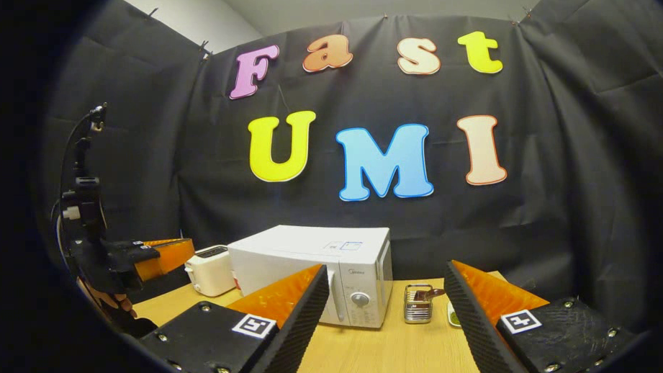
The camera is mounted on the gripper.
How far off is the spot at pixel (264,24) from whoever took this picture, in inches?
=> approximately 77.4 in
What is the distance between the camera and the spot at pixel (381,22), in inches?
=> approximately 33.5 in
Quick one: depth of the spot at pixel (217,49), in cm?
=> approximately 174.5 cm
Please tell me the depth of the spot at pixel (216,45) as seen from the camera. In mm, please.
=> approximately 1725 mm
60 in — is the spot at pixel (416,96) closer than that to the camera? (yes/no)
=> yes
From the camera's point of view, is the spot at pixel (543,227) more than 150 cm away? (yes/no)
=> no
